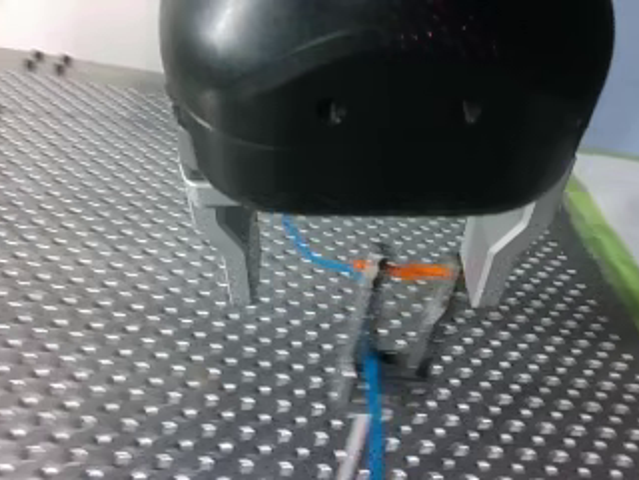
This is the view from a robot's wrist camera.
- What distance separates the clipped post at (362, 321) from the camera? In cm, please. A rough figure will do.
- 19 cm.
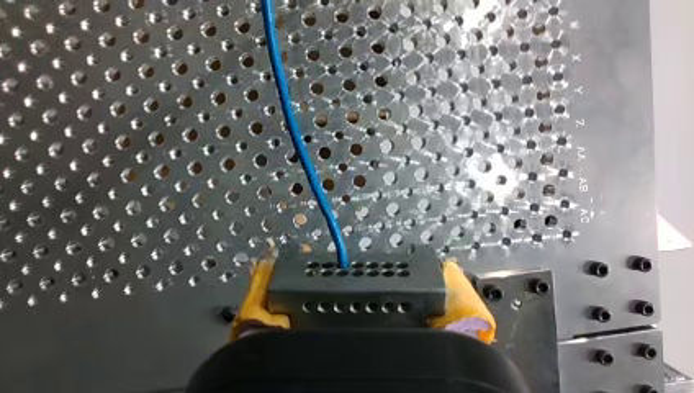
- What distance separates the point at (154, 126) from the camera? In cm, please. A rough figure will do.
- 30 cm.
